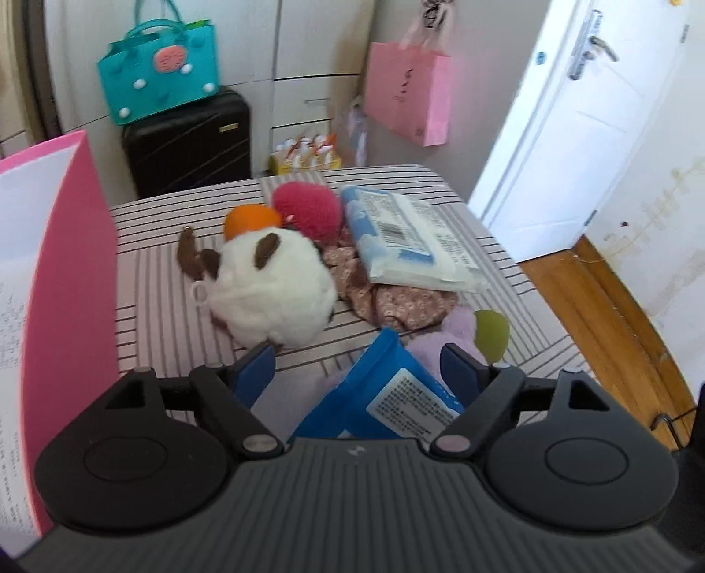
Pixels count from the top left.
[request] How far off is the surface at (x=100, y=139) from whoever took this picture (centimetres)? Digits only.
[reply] 70
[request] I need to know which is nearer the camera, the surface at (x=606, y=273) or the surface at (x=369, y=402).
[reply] surface at (x=369, y=402)
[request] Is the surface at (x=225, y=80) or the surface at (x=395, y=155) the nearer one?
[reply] surface at (x=225, y=80)
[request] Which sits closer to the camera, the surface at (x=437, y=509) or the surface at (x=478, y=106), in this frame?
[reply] surface at (x=437, y=509)
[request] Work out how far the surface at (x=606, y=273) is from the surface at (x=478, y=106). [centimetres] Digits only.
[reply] 119
